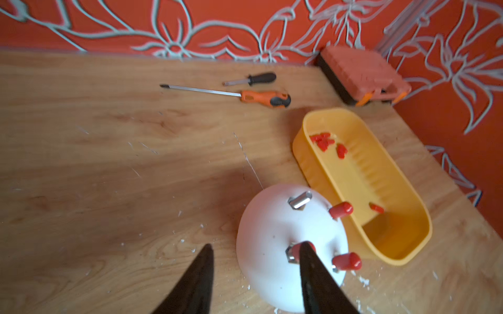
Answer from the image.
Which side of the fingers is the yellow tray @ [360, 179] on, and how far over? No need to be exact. Right by 0.22 m
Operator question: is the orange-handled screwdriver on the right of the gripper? Yes
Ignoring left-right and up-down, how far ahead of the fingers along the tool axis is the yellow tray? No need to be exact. Approx. 0.24 m
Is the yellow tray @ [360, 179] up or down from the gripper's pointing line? Down
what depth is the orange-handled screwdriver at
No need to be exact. Approx. 0.37 m
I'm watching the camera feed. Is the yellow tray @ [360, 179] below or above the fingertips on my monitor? Above
